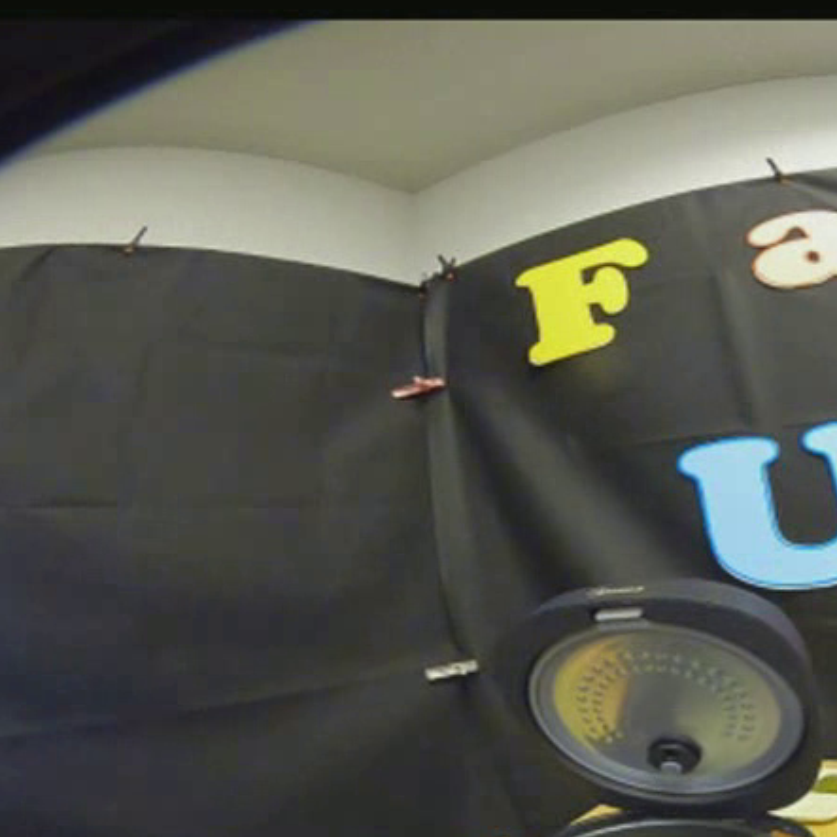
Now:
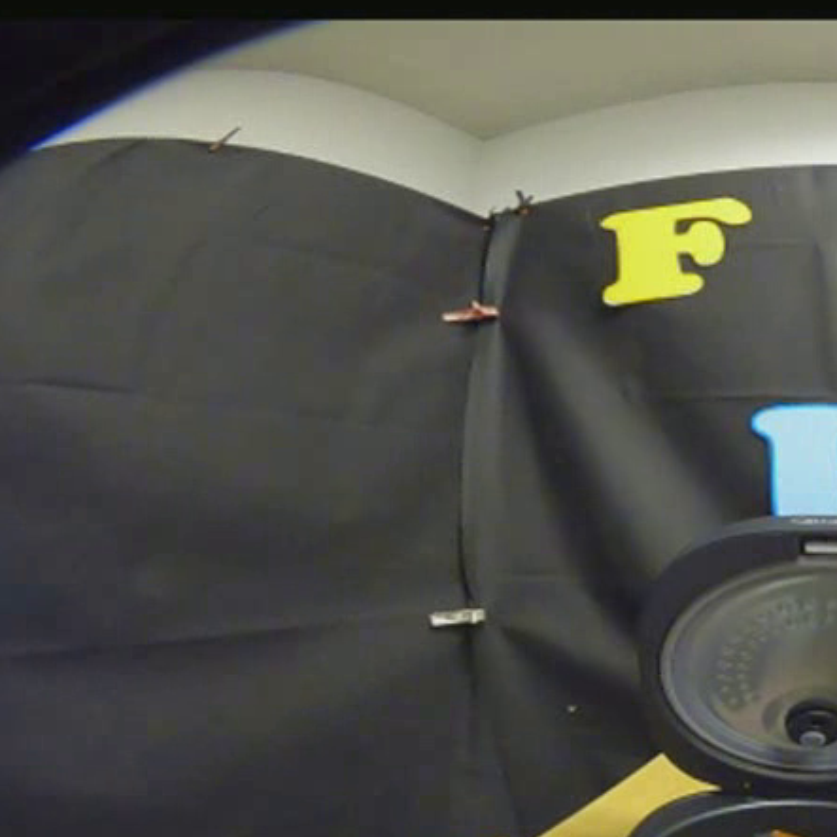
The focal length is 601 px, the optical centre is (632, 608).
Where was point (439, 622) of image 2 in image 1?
[434, 676]
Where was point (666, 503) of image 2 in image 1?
[616, 550]
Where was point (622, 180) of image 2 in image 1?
[532, 231]
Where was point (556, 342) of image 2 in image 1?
[498, 406]
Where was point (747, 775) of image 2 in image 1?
[633, 799]
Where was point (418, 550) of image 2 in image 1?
[406, 614]
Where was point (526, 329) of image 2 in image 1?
[470, 396]
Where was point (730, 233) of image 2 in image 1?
[631, 276]
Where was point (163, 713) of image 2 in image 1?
[196, 774]
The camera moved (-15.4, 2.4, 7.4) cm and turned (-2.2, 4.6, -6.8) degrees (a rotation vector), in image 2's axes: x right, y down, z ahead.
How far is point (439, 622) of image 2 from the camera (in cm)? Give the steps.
In image 1: (434, 676)
Lens distortion: too large to triangulate
Depth ≈ 108.5 cm
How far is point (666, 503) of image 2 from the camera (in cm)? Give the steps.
In image 1: (616, 550)
Lens distortion: too large to triangulate
Depth ≈ 98.6 cm
